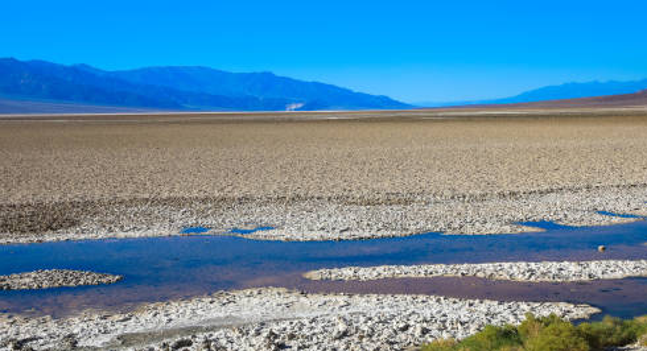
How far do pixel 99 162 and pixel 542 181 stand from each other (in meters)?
19.1

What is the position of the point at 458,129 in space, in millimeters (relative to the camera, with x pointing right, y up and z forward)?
(10075, 3391, 54028)

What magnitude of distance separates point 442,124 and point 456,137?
18.1 meters

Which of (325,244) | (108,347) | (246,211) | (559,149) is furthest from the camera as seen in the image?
(559,149)

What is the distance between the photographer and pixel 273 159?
33046 millimetres

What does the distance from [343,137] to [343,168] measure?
755 inches

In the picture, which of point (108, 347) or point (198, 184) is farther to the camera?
point (198, 184)

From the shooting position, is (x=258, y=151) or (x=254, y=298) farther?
(x=258, y=151)

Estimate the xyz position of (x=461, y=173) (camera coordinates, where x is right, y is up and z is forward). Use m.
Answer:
(4.93, 0.07, 25.94)

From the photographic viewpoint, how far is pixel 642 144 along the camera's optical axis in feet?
121

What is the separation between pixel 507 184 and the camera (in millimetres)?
22875

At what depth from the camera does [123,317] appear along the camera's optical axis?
9918 millimetres

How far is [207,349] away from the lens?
327 inches

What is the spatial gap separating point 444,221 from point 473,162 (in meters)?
13.4

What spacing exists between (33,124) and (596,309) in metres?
74.2

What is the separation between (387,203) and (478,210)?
102 inches

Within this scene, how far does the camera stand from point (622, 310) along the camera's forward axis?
9.77m

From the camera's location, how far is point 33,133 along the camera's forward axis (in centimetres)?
5608

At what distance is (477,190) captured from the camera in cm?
2156

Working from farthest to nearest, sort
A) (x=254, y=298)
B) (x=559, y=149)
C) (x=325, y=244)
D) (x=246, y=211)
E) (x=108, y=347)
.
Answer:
(x=559, y=149) > (x=246, y=211) > (x=325, y=244) > (x=254, y=298) > (x=108, y=347)

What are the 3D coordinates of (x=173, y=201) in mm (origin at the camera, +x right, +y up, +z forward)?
(-4250, -730, 20691)

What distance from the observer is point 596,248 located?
13.8 m

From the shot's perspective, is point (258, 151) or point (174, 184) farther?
point (258, 151)
